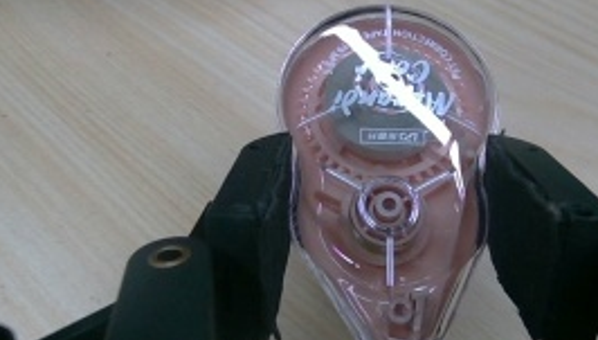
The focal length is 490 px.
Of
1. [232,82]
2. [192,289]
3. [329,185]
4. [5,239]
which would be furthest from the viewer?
[232,82]

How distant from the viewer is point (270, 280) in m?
0.077

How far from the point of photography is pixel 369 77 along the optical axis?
9.0cm

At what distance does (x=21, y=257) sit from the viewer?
6.18 inches

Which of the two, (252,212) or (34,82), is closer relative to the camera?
(252,212)

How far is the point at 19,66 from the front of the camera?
19.1cm

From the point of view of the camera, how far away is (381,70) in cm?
9.0

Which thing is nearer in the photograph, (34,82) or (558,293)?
(558,293)

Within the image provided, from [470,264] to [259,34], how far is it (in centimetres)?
13.7

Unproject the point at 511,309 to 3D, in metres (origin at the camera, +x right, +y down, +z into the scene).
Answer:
(0.062, 0.041, 0.140)

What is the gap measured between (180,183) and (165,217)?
0.040 feet

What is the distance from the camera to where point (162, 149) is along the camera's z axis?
171 millimetres

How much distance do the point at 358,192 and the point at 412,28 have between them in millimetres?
35

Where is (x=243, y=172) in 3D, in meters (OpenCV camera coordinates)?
(-0.009, 0.000, 0.082)

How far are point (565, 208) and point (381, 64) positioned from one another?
0.042 m

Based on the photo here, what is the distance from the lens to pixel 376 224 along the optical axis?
0.082 metres

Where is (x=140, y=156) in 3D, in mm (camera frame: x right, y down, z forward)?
(-53, -5, 170)

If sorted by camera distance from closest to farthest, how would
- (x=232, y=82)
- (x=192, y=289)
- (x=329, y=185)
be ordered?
(x=192, y=289) → (x=329, y=185) → (x=232, y=82)

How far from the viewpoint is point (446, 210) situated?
0.274ft

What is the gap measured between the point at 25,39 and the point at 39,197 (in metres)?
0.071

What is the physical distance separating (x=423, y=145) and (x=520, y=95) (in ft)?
0.359

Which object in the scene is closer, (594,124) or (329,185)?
(329,185)

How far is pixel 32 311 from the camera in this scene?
0.490ft
